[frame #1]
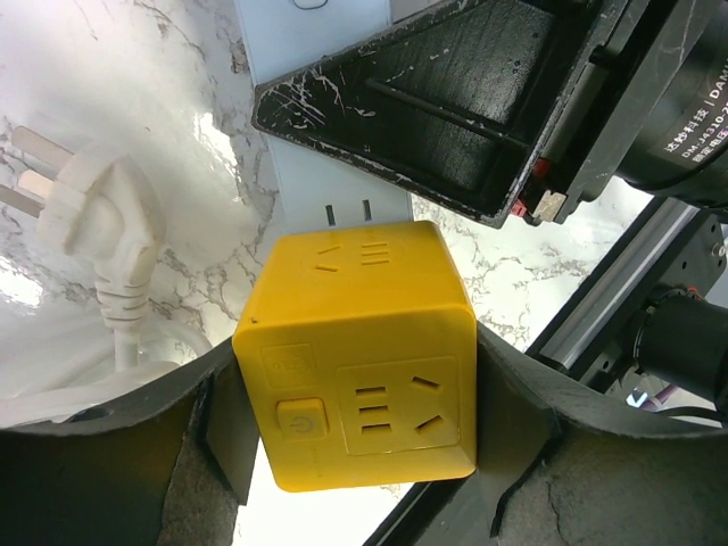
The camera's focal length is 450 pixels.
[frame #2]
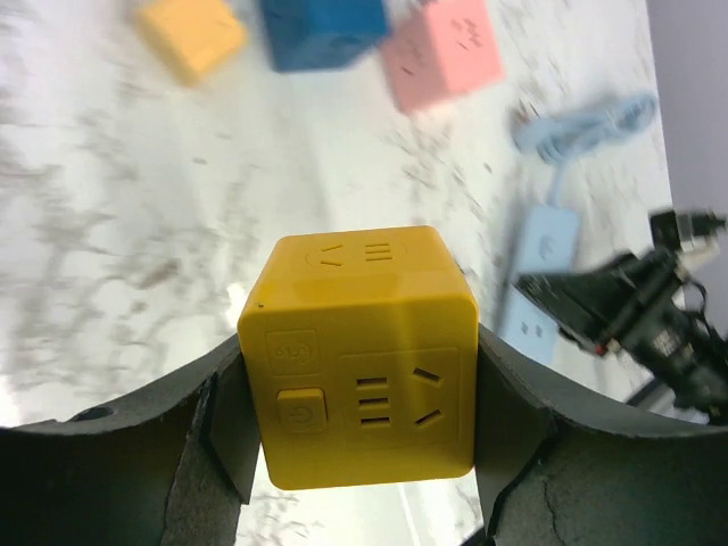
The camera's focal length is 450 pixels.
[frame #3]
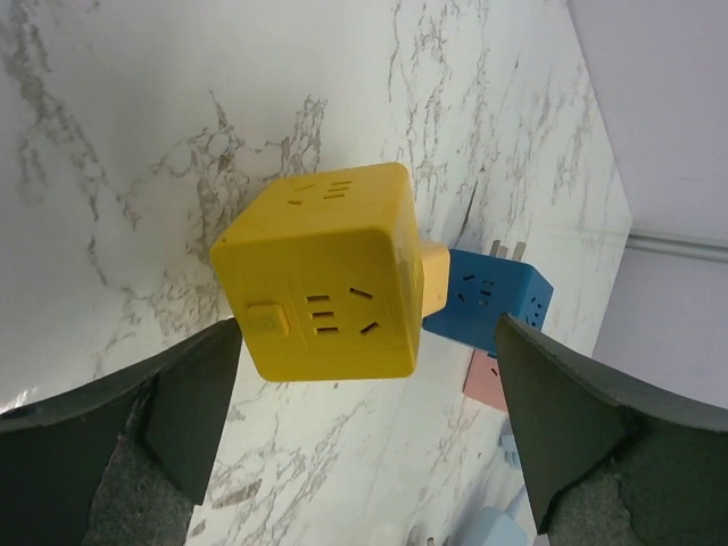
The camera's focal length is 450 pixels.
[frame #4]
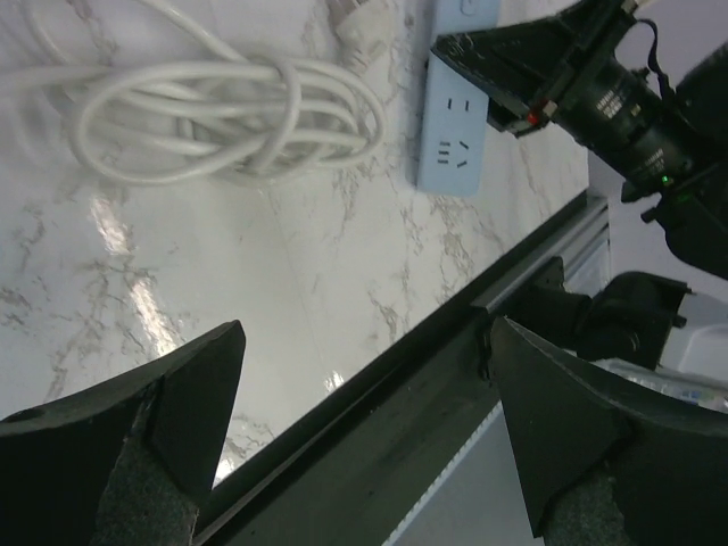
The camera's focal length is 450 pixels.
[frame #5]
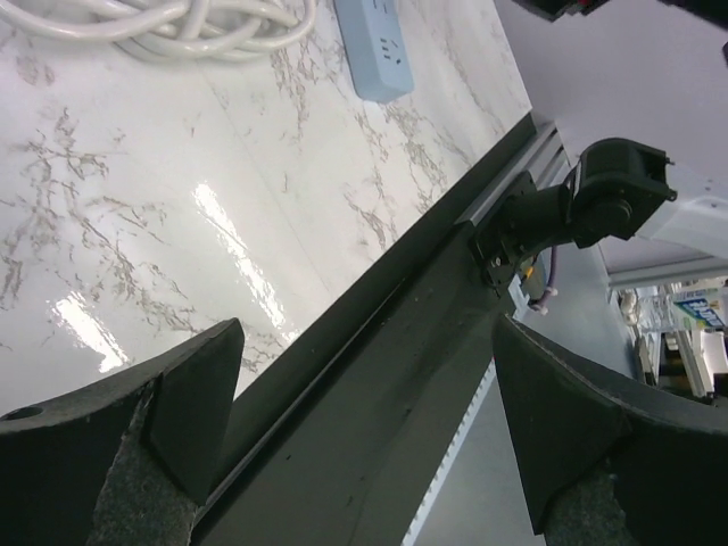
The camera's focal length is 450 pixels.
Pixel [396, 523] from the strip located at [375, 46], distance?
distance from pixel [396, 523] to the strip located at [375, 46] is roughly 33.2 cm

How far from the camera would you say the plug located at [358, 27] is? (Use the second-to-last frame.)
The plug located at [358, 27] has a depth from the camera of 26.2 cm.

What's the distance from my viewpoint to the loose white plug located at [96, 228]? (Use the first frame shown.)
The range from the camera to the loose white plug located at [96, 228] is 12.2 cm.

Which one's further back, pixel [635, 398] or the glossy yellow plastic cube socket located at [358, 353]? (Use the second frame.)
Between pixel [635, 398] and the glossy yellow plastic cube socket located at [358, 353], the more distant from the lens is pixel [635, 398].

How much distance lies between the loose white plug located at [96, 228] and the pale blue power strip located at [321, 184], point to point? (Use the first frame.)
distance from the loose white plug located at [96, 228] to the pale blue power strip located at [321, 184] is roughly 6.9 cm

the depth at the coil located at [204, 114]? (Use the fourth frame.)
Looking through the camera, the coil located at [204, 114] is about 20.7 cm away.

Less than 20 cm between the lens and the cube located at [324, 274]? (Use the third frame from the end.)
Yes

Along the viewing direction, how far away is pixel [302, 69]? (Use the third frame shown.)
From the lens, pixel [302, 69] is about 18.8 cm away.

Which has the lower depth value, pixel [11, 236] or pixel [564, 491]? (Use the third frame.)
Looking at pixel [11, 236] and pixel [564, 491], what sits nearer the lens is pixel [564, 491].

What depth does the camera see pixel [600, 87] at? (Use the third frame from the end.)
The distance between the lens and pixel [600, 87] is 46.0 cm.

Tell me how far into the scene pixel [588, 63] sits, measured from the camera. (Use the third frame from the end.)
Measured from the camera, pixel [588, 63] is 43.4 cm away.

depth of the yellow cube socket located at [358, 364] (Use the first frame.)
The yellow cube socket located at [358, 364] appears at a camera distance of 10.9 cm.

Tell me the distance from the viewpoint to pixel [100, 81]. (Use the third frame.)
Relative to the camera, pixel [100, 81] sits at a depth of 13.5 cm.

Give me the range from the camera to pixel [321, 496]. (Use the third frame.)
Measured from the camera, pixel [321, 496] is 25.8 cm away.

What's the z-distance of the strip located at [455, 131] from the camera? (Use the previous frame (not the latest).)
The estimated depth of the strip located at [455, 131] from the camera is 32.8 cm.

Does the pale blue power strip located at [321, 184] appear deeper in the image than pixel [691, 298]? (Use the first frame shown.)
No

